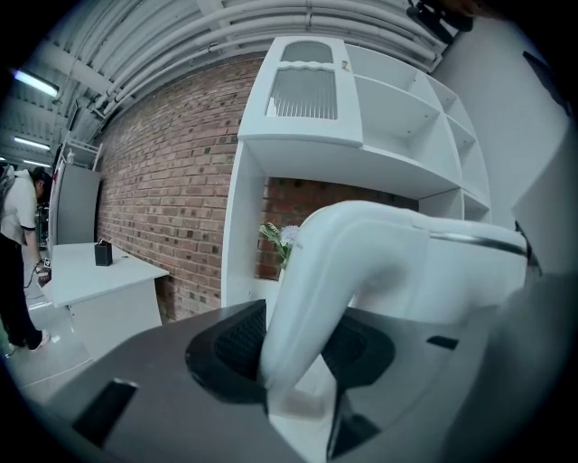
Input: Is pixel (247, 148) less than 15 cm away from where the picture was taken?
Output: nope
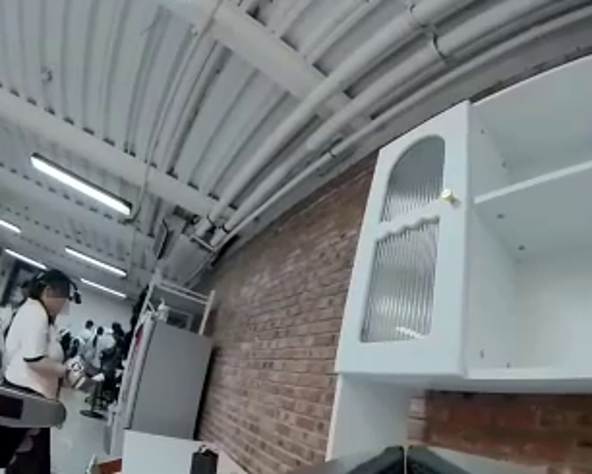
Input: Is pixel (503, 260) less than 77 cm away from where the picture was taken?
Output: yep
